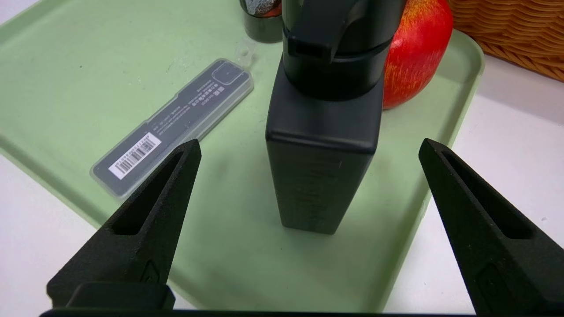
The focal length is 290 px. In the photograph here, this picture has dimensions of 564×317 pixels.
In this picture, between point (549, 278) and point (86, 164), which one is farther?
point (86, 164)

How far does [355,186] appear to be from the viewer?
101 mm

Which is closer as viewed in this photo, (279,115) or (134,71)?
(279,115)

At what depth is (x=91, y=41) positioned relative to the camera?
0.261m

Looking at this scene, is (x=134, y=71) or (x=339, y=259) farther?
(x=134, y=71)

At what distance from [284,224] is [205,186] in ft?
0.198

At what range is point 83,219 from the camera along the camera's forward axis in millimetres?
182

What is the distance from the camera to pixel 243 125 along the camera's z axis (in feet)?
0.688

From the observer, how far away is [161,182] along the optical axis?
9.5cm

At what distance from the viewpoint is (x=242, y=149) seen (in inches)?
7.87

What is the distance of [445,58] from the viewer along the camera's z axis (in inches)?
9.15

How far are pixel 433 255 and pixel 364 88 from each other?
0.127 m

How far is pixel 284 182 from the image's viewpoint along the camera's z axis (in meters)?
0.109

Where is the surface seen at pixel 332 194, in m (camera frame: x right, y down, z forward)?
(0.019, 0.013, 0.112)

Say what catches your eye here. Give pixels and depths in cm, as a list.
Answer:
- pump bottle (324,145): 8.2 cm

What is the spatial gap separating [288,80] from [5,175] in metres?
0.228

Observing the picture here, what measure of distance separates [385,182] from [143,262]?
5.99 inches

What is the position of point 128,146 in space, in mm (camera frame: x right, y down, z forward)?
(-102, -9, 187)
